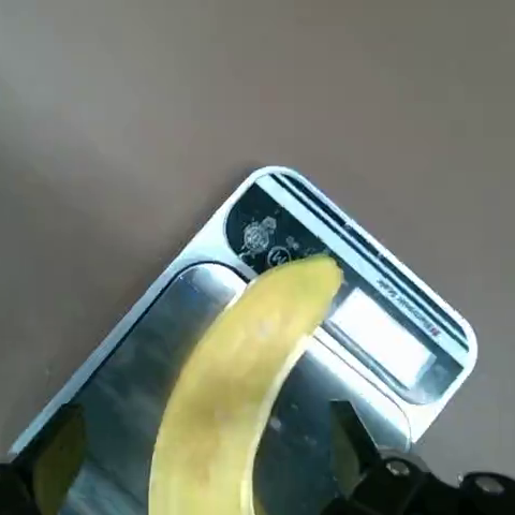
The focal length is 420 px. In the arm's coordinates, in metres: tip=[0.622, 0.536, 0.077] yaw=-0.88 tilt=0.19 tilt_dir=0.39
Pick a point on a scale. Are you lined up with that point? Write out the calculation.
Scale: at (393, 351)
Where the gripper would land: (210, 404)
Offset right in the image ≈ 0.088 m
Offset up in the image ≈ 0.011 m
Image right, in the arm's axes = (cos(yaw), sin(yaw)) = (cos(-0.88), sin(-0.88)) = (0.637, -0.771)
Image up, in the arm's axes = (-sin(yaw), cos(yaw)) = (0.771, 0.637)
Move = offset right * image right + offset up * image up = 0.088 * (0.637, -0.771) + 0.011 * (0.771, 0.637) = (0.065, -0.061) m
New position = tip + move = (0.622, 0.536) + (0.065, -0.061) = (0.687, 0.475) m
Length of the move = sqrt(0.065^2 + (-0.061)^2) = 0.089 m
Lined up (within 0.02 m)? 0.089 >= 0.02, so no
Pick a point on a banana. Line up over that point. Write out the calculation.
Banana: at (233, 376)
Where the gripper would land: (210, 404)
Offset right in the image ≈ 0.009 m
Offset up in the image ≈ 0.009 m
Image right, in the arm's axes = (cos(yaw), sin(yaw)) = (cos(-0.88), sin(-0.88)) = (0.637, -0.771)
Image up, in the arm's axes = (-sin(yaw), cos(yaw)) = (0.771, 0.637)
Move = offset right * image right + offset up * image up = 0.009 * (0.637, -0.771) + 0.009 * (0.771, 0.637) = (0.013, -0.001) m
New position = tip + move = (0.622, 0.536) + (0.013, -0.001) = (0.635, 0.535) m
Length of the move = sqrt(0.013^2 + (-0.001)^2) = 0.013 m
Lined up already (within 0.02 m)? 0.013 < 0.02, so yes
